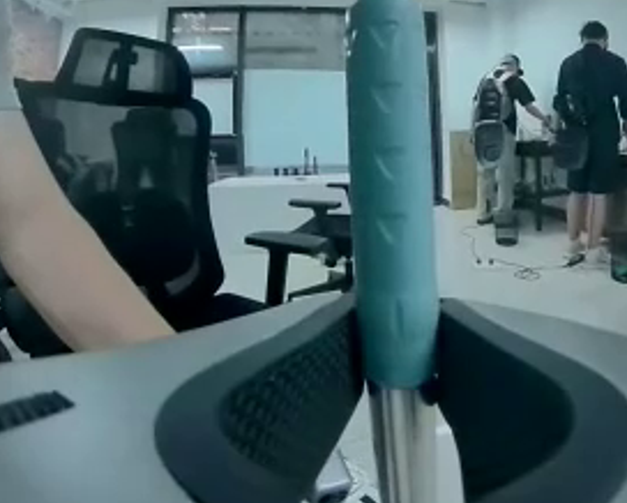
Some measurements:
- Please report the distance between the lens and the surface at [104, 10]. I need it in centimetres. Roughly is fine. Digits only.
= 349
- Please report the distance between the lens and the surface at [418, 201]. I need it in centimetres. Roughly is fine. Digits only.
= 9
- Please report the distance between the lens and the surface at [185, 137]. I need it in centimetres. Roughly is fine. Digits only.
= 96
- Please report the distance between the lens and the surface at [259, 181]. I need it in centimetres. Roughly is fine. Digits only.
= 320
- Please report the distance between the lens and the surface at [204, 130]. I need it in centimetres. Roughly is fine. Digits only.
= 100
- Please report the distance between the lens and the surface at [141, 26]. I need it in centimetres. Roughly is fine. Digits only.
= 358
